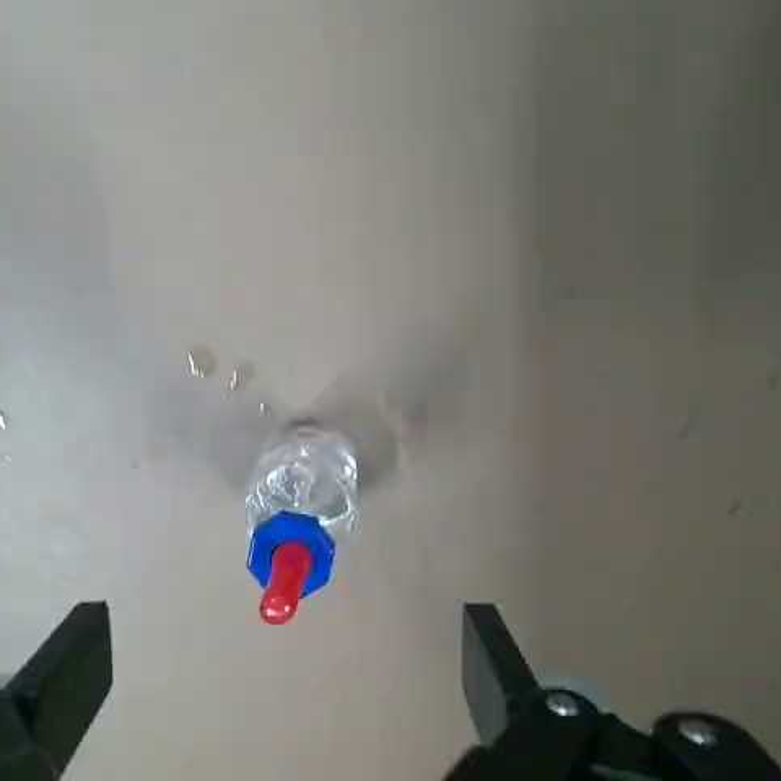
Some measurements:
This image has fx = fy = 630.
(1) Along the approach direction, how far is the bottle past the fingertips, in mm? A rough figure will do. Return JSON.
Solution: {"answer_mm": 114}
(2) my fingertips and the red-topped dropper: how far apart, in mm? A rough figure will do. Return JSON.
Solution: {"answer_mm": 88}
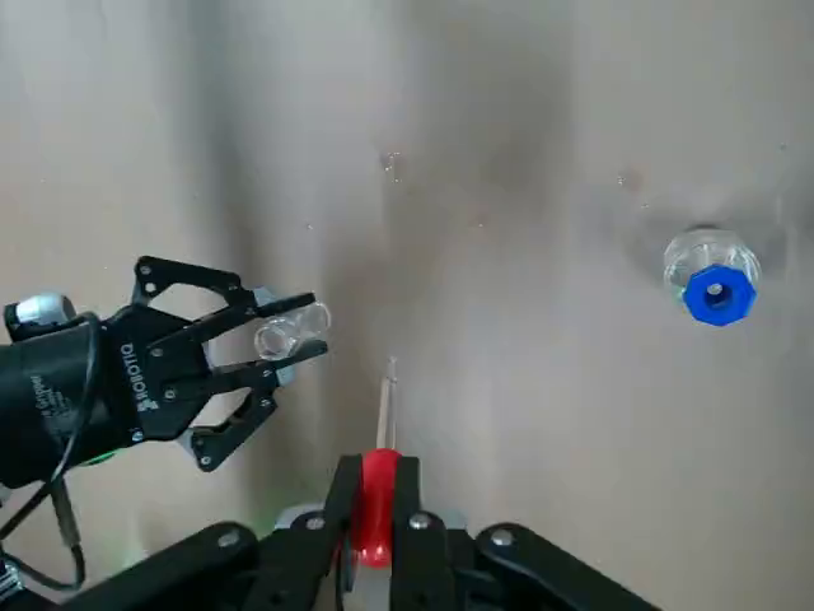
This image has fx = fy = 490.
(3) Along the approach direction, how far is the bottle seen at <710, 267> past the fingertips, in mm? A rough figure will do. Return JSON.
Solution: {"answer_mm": 142}
